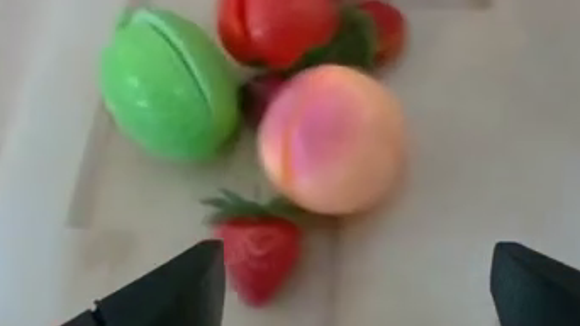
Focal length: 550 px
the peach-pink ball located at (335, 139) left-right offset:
2 millimeters left
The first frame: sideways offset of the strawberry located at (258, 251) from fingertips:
29 millimeters left
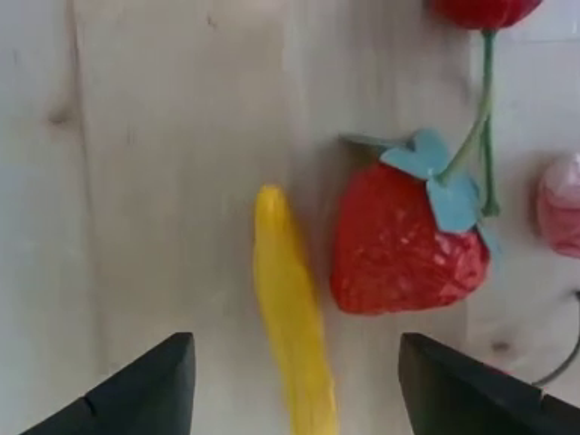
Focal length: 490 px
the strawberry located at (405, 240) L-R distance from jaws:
15 millimeters right
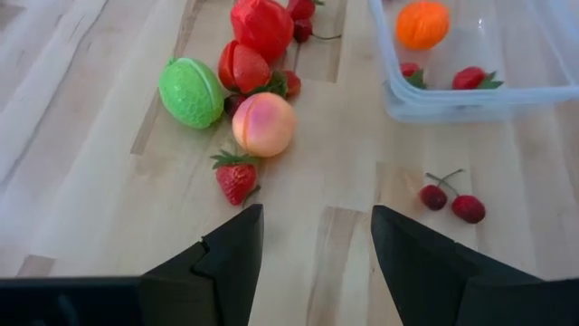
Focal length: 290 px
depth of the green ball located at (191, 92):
241 millimeters
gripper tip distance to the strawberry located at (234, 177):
134 millimeters
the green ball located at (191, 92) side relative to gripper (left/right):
Left
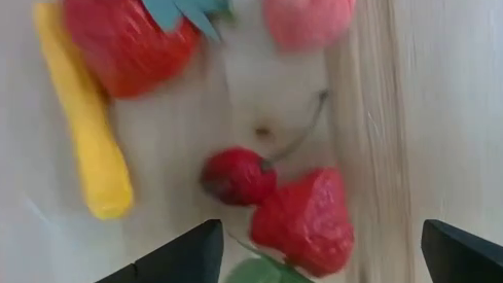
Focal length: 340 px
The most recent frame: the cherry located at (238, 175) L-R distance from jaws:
29 millimeters left
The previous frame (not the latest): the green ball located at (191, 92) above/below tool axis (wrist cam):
30 millimeters up
